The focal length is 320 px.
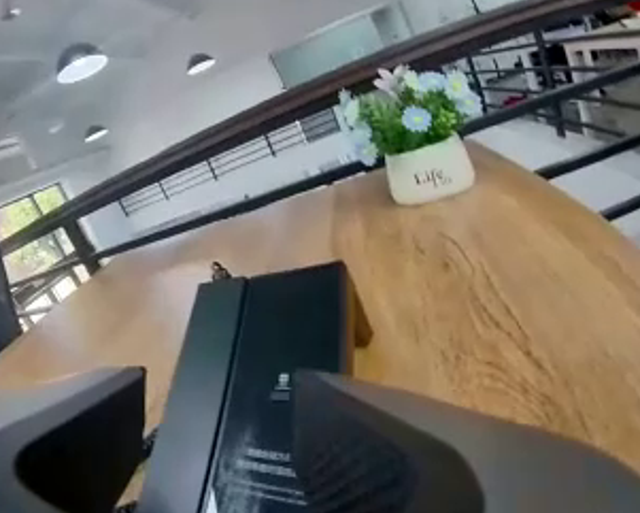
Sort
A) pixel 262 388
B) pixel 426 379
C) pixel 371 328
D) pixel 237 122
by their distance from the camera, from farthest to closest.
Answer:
pixel 237 122, pixel 371 328, pixel 426 379, pixel 262 388

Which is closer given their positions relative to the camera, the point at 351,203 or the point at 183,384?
the point at 183,384

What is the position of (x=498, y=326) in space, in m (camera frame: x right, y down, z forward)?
(0.154, 0.060, 0.279)

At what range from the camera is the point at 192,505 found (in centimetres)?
15.7

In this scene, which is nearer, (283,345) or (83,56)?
(283,345)

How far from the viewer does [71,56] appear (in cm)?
206.0

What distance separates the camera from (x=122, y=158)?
17.507 feet

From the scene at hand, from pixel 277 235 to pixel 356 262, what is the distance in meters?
0.226

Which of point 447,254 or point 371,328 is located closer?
point 371,328

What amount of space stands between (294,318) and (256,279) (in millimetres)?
49

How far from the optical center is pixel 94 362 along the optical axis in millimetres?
395

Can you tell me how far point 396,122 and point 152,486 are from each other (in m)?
0.511

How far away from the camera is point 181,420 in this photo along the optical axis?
0.194 meters

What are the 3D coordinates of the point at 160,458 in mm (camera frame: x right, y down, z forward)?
(-95, 139, 179)

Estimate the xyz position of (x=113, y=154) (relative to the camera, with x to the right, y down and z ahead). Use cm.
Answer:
(-403.8, -204.9, 528.3)

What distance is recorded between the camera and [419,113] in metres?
0.457

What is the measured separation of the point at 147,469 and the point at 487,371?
0.252m

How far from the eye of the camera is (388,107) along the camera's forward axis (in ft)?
1.544

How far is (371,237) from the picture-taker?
49.9cm

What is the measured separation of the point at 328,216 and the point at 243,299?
0.414m

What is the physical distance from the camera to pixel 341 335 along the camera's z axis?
0.205 metres

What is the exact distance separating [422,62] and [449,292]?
24.39 inches

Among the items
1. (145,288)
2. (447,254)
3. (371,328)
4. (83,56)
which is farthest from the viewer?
(83,56)
